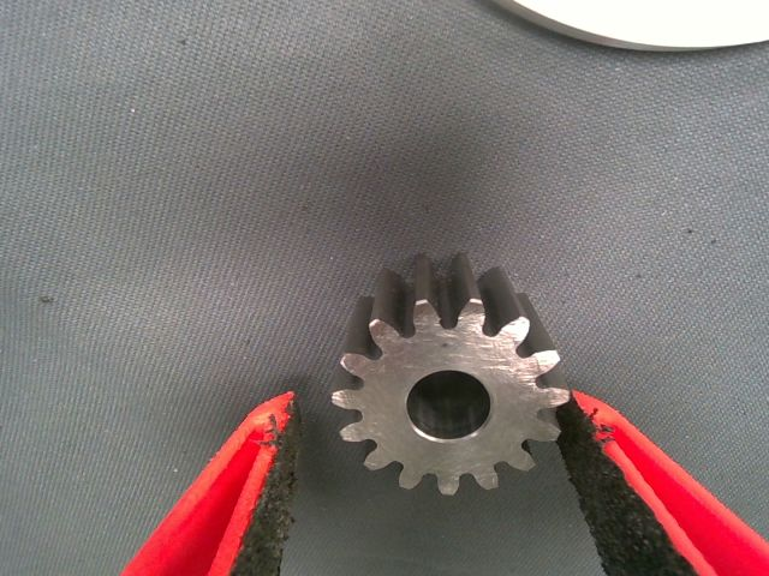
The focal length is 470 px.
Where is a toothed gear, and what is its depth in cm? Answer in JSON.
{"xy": [449, 401], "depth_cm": 9.0}
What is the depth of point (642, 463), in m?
0.071
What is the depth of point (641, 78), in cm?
8.1
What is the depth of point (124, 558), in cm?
13.5
